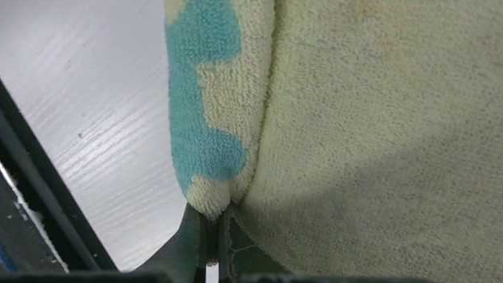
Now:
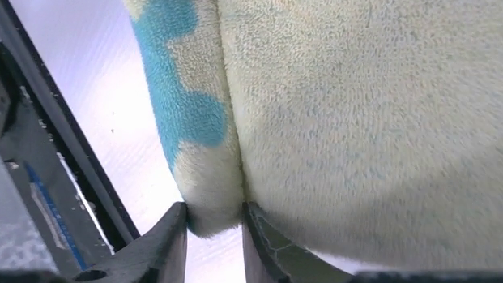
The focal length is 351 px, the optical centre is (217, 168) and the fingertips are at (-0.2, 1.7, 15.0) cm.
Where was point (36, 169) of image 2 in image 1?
out of view
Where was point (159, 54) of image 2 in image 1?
[186, 77]
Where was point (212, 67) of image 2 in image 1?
[244, 111]
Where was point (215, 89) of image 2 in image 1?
[242, 134]
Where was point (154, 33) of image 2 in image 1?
[184, 49]
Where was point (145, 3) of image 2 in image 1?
[181, 8]
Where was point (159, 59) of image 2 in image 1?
[184, 82]
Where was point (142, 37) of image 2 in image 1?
[171, 48]
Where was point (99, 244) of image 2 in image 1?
[47, 260]
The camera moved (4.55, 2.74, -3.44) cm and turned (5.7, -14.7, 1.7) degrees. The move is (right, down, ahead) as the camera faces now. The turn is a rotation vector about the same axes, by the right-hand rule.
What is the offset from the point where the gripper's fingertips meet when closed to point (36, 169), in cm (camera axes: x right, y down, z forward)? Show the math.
In image 1: out of view, so can't triangulate
Estimated depth ≈ 32.1 cm
Right of the camera = (x − centre x) × depth / focal length = (36 − 217) × 32.1 / 351 = -16.6 cm
Down from the camera = (y − centre y) × depth / focal length = (169 − 168) × 32.1 / 351 = 0.1 cm
Offset = (right, down, depth) − fingertips = (-16.6, 0.1, 32.1) − (-0.2, 1.7, 15.0) = (-16.4, -1.6, 17.1) cm
Between the fingers? no
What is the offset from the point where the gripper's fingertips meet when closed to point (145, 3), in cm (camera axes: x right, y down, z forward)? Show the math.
In image 1: (181, 8)
Lens distortion: small
Without the rotation = (181, 8) rotated by (-5.7, 14.7, -1.7) degrees = (267, 48)
Disparity in x = 267 − 145 = 122 px
Pixels from centre = 267 − 217 = 50 px
Depth = (focal length × move right − pixels from centre × move ahead) / disparity = (351 × 4.55 − 50 × (-3.44)) / 122 = (1597.05 − (-172)) / 122 = 1769.05 / 122 = 14.5 cm
Right of the camera = (x − centre x) × depth / focal length = (145 − 217) × 14.5 / 351 = -3.0 cm
Down from the camera = (y − centre y) × depth / focal length = (3 − 168) × 14.5 / 351 = -6.8 cm
Offset = (right, down, depth) − fingertips = (-3.0, -6.8, 14.5) − (-0.2, 1.7, 15.0) = (-2.8, -8.5, -0.5) cm
Between the fingers? no
